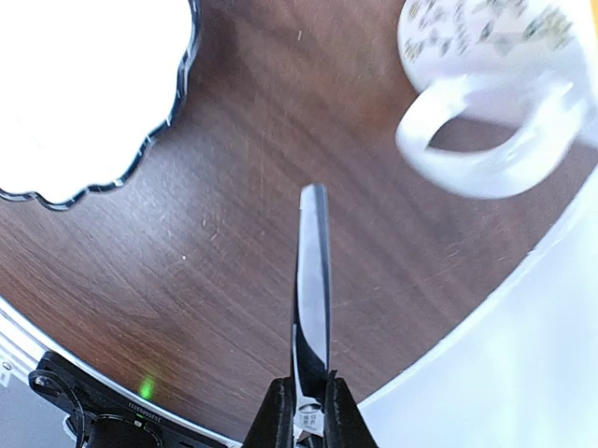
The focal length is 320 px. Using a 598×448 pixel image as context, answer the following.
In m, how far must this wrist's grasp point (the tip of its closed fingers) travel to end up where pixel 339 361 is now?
0.155

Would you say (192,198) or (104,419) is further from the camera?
(104,419)

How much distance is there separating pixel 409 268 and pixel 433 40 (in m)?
0.148

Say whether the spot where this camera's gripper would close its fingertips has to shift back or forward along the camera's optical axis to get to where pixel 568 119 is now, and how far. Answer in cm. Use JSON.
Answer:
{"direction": "back", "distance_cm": 2.4}

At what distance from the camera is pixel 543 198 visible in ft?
0.701

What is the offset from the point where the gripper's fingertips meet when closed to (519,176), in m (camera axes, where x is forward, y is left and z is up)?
(-0.011, -0.064, 0.068)

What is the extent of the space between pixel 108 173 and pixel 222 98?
2.74 inches

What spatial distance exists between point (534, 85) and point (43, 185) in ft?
0.647

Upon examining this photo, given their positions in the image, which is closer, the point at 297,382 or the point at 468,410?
the point at 297,382

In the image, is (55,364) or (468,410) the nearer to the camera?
(55,364)

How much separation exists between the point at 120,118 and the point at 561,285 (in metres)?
0.373

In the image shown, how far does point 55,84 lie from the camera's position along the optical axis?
11.1 cm

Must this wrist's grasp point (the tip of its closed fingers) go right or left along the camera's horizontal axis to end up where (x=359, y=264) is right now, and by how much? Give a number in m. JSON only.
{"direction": "right", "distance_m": 0.034}

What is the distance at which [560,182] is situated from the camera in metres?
0.212

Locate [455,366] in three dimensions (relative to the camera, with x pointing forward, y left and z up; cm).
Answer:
(27.0, -15.2, -14.5)

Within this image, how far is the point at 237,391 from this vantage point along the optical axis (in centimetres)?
23.1

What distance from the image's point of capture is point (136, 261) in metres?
0.176

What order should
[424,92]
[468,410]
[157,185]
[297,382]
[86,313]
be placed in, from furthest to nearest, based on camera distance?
1. [468,410]
2. [86,313]
3. [157,185]
4. [424,92]
5. [297,382]

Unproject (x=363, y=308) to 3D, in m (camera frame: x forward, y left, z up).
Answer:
(0.217, -0.042, -0.061)

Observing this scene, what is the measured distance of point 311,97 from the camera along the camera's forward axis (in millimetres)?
159

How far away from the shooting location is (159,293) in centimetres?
18.6

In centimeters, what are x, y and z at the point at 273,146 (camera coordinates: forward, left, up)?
(16.6, 1.6, 4.1)

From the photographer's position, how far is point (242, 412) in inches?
9.53

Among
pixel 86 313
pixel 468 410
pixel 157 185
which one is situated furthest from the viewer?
pixel 468 410

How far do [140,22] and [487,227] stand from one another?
0.817ft

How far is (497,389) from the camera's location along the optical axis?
0.747 ft

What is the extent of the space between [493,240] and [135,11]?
270mm
